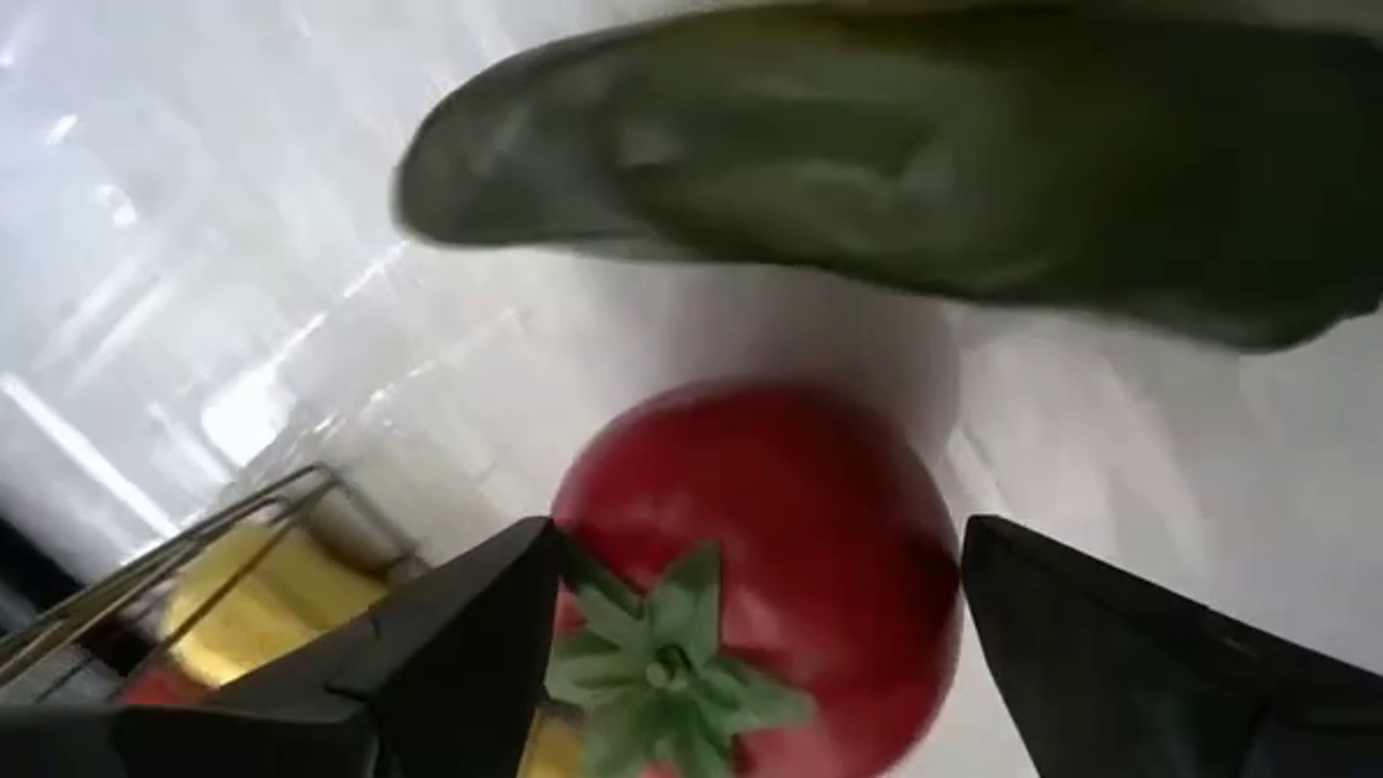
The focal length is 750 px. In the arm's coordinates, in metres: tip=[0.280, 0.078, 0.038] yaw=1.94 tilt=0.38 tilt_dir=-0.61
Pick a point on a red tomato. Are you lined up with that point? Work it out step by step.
Red tomato: at (765, 582)
Going straight down, the gripper lands at: (760, 554)
Gap right in the image ≈ 0.003 m
Gap up in the image ≈ 0.007 m (measured in the arm's xy plane; from this camera angle, the point appears below the landing spot)
Image right, in the arm's axes = (cos(yaw), sin(yaw)) = (cos(1.94), sin(1.94)) = (-0.361, 0.933)
Image up, in the arm's axes = (-sin(yaw), cos(yaw)) = (-0.933, -0.361)
Move = gap right · image right + gap up · image up = 0.003 · (-0.361, 0.933) + 0.007 · (-0.933, -0.361) = (-0.008, 0.000) m
Goal = tip + move = (0.280, 0.078) + (-0.008, 0.000) = (0.272, 0.078) m
Distance to move = √((-0.008)² + 0.000²) = 0.008 m
Lined up (within 0.02 m)? 0.008 < 0.02, so yes
